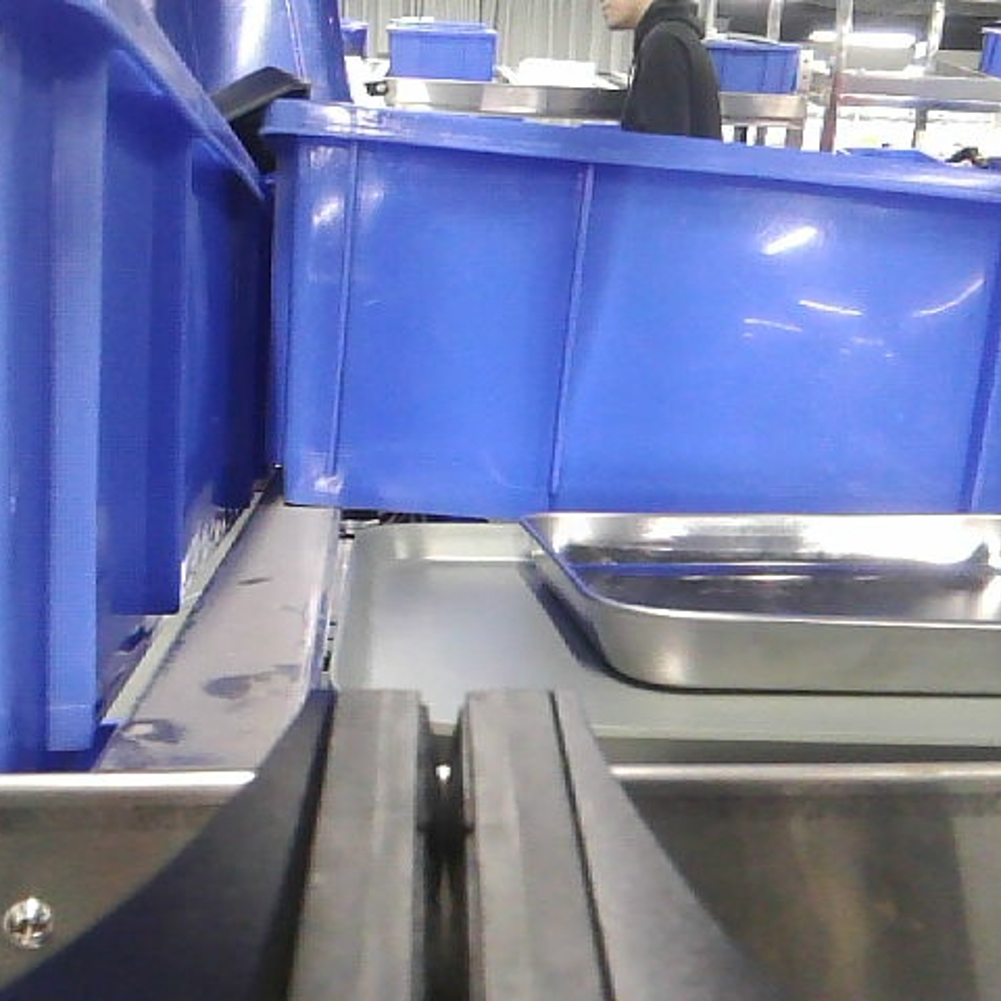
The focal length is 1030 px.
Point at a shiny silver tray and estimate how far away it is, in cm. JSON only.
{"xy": [710, 574], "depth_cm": 44.3}
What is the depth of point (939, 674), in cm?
30.2
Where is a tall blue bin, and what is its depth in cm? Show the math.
Position in the image: (539, 318)
Edges: (278, 301), (1000, 357)
Size in the image = √((1000 - 278)² + (357 - 301)²) = 724 px
Real size ≈ 32.7 cm
Distance from the camera = focal length · real size / size in the image = 1030 · 32.7 / 724 = 46.5 cm
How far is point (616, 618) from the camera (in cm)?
31.2
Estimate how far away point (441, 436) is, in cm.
44.8
